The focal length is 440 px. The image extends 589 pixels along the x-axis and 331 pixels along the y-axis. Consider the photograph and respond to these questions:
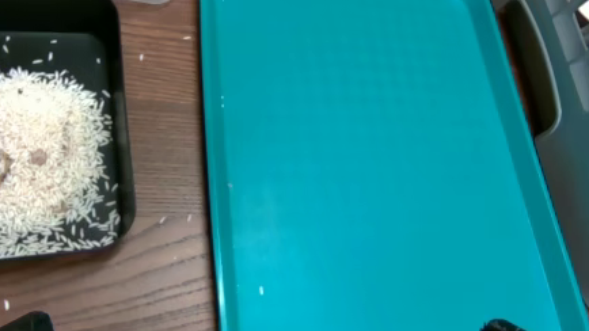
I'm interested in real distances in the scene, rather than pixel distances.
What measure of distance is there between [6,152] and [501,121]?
0.419 meters

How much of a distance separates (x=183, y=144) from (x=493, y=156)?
0.924 feet

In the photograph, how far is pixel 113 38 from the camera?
30.9cm

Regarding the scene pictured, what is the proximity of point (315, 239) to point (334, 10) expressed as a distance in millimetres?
220

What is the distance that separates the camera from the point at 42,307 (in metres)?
0.256

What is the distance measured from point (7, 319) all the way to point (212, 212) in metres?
0.138

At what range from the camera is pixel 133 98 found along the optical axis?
32.4cm

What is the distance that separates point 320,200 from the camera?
0.343 meters

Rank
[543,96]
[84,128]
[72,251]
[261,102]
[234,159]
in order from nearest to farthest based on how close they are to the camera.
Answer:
[72,251]
[84,128]
[234,159]
[261,102]
[543,96]

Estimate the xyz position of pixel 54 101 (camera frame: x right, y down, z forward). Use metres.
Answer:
(-0.166, -0.045, 0.296)

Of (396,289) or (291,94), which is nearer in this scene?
(396,289)

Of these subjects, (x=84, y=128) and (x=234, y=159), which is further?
(x=234, y=159)

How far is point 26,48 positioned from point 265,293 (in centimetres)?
24.4

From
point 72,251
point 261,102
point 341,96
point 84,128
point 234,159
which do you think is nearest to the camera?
point 72,251

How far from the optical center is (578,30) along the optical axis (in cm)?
41.3

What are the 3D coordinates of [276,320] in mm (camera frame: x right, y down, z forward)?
(-13, 106, 298)

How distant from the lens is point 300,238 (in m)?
0.326

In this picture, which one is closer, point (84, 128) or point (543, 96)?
point (84, 128)

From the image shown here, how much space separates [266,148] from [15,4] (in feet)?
0.657

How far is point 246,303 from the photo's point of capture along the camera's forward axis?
29.5cm

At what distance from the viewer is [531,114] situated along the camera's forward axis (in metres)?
0.453

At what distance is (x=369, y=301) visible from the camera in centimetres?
32.6

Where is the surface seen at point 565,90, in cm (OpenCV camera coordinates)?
(24.8, -6.9, 42.0)
